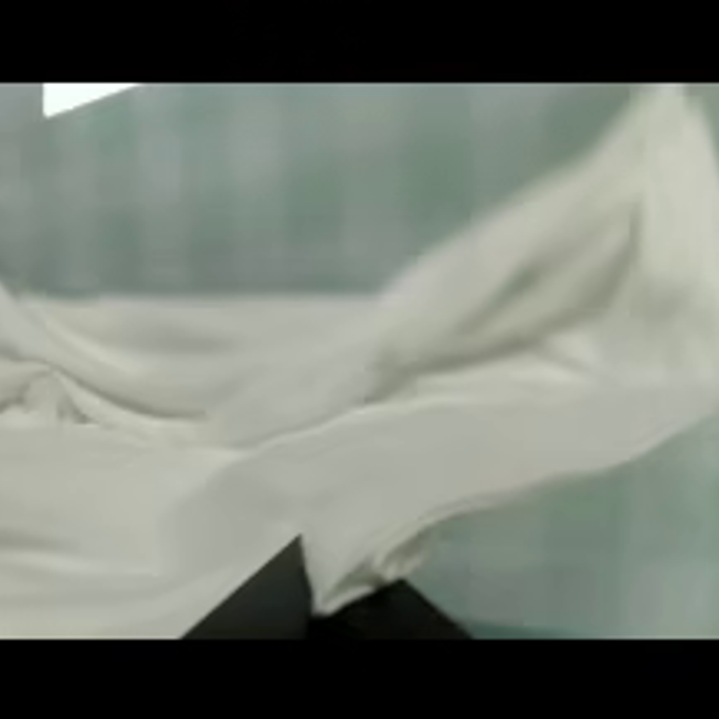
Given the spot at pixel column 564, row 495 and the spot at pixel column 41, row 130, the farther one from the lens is the spot at pixel column 41, row 130.
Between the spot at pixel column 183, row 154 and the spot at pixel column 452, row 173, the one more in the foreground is the spot at pixel column 452, row 173.
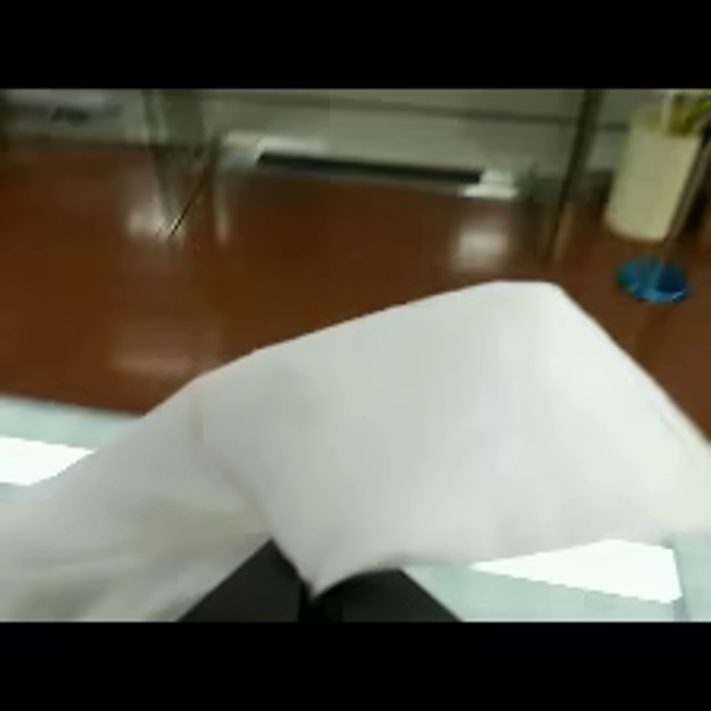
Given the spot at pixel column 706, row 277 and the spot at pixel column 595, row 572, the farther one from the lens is the spot at pixel column 706, row 277.
